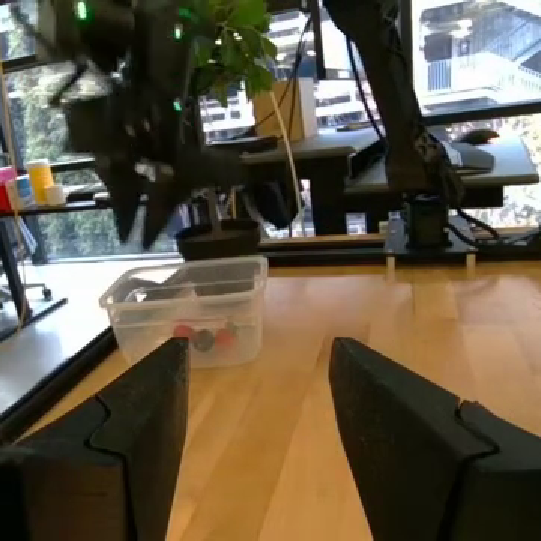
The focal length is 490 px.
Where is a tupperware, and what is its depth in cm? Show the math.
Position in the image: (184, 307)
Edges: (110, 323), (263, 308)
Apparent span = sqrt((263 - 110)^2 + (323 - 308)^2) = 154 px
Physical span: about 14.8 cm
Distance from the camera = focal length * physical span / apparent span = 490 * 14.8 / 154 = 47.1 cm
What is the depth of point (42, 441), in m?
0.061
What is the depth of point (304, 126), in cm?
128.6
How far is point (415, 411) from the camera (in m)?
0.071
